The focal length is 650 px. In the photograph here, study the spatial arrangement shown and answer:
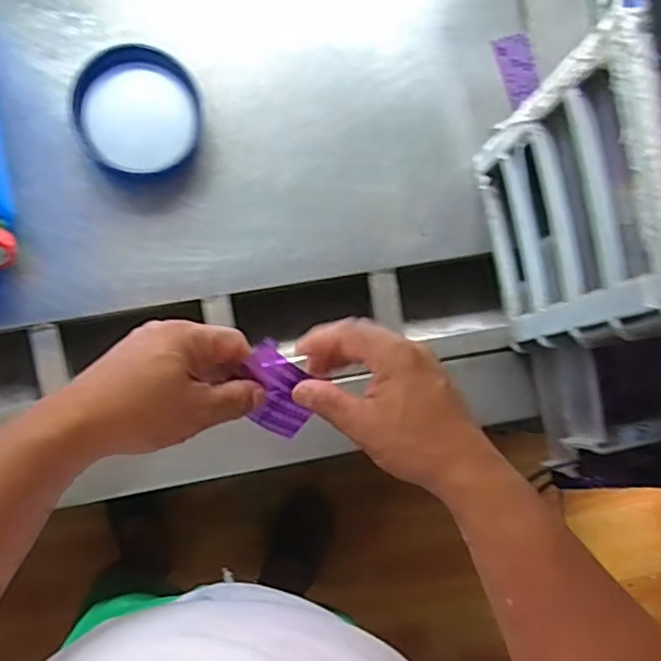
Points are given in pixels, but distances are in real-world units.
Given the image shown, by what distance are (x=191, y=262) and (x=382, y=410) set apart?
354mm

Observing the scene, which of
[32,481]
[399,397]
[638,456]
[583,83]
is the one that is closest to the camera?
[32,481]

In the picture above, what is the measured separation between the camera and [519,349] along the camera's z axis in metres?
0.69

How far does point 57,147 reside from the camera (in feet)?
2.17

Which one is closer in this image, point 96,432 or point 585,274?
point 96,432

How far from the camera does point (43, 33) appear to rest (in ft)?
2.20

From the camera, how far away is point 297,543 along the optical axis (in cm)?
114.2

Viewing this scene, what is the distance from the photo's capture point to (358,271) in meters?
0.68

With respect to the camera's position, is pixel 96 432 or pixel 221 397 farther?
pixel 221 397

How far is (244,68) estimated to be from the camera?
2.245 feet

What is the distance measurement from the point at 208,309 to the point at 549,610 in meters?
0.44

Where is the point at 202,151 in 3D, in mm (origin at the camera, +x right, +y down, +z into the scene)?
(-127, -170, 673)

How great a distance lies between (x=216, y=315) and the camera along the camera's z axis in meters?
0.66

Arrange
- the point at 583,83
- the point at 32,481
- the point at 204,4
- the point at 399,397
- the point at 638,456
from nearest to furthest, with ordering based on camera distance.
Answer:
1. the point at 32,481
2. the point at 399,397
3. the point at 583,83
4. the point at 638,456
5. the point at 204,4

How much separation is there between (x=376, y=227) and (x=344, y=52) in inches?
6.87

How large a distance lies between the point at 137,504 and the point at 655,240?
3.063 ft

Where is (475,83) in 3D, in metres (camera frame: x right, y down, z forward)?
(0.148, -0.247, 0.721)

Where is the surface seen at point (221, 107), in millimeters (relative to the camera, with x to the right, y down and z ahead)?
(-107, -212, 677)

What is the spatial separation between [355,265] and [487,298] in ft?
0.52

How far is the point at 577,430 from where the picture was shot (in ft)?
2.02

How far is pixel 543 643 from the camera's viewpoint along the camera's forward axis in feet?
1.07

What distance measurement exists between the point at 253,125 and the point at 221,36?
91mm

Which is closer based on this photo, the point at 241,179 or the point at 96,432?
the point at 96,432
